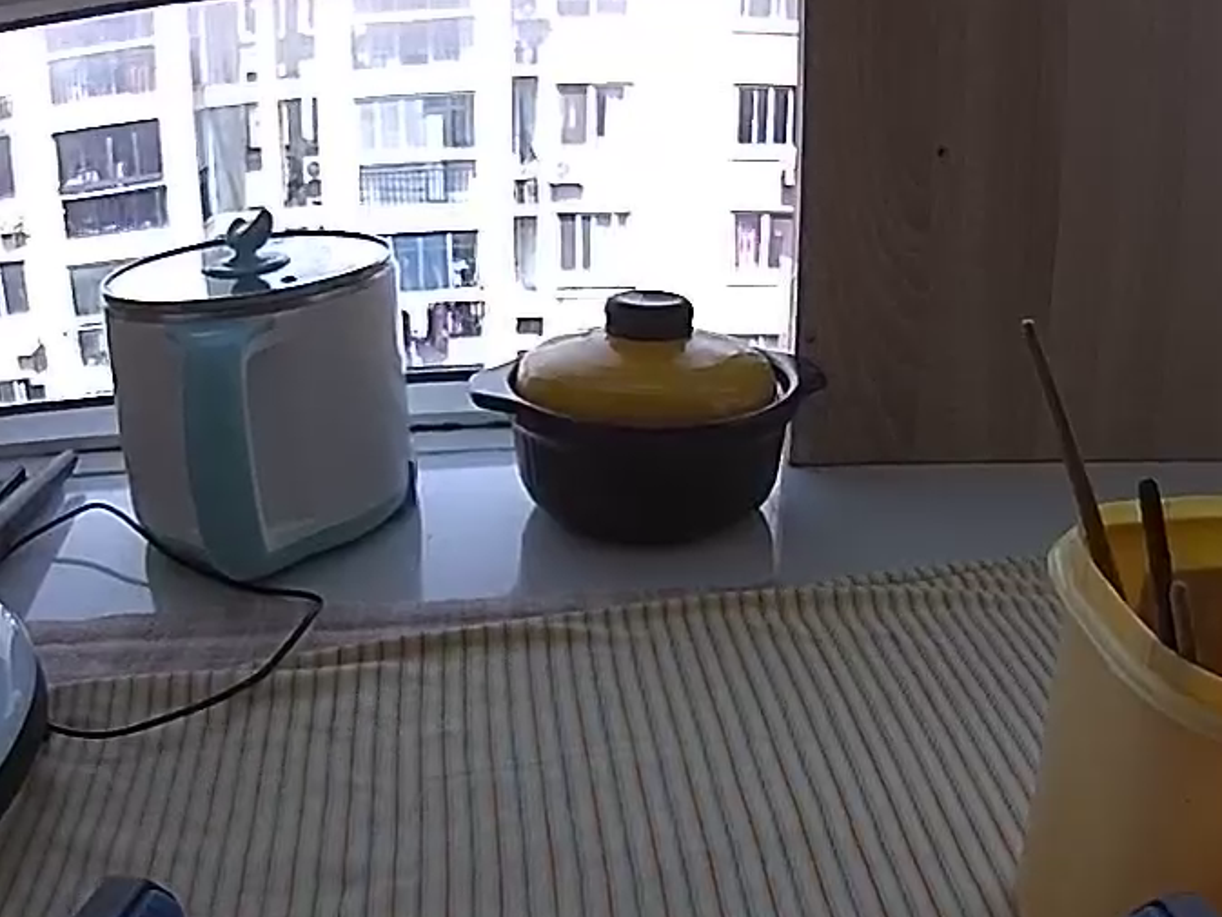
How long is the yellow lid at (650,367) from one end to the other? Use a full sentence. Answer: The maximum extent of the yellow lid at (650,367) is roughly 13.7 cm.
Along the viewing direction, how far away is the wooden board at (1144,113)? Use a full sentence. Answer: The wooden board at (1144,113) has a depth from the camera of 63.7 cm.
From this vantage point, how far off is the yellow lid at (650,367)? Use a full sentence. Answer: The camera sees the yellow lid at (650,367) at a depth of 58.9 cm.
